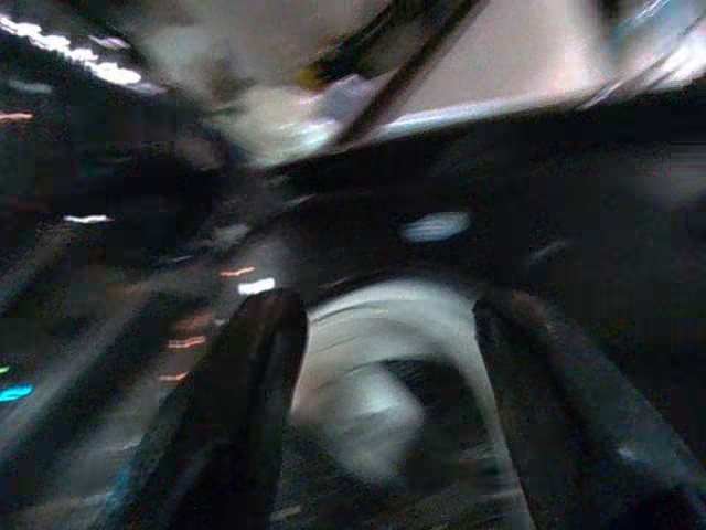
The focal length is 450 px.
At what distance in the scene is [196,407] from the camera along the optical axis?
66mm

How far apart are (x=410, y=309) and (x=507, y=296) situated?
38.5cm

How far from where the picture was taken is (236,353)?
0.074 metres

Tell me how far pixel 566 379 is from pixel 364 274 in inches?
15.22

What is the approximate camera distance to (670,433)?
6.0 cm

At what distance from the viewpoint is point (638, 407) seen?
2.47 inches

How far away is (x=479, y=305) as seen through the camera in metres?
0.094

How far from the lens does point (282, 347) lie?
8.2cm

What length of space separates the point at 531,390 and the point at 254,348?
48 millimetres

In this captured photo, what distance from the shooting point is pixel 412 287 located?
1.440ft

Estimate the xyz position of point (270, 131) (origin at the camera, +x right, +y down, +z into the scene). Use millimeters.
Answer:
(-216, -335, 1117)

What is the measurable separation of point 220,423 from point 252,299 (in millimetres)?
32

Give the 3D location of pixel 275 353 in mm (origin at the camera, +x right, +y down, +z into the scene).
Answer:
(-14, 15, 78)

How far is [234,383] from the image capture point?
0.069 m

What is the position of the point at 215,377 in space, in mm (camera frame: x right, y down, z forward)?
(-22, 17, 70)

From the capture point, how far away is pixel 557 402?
0.069m
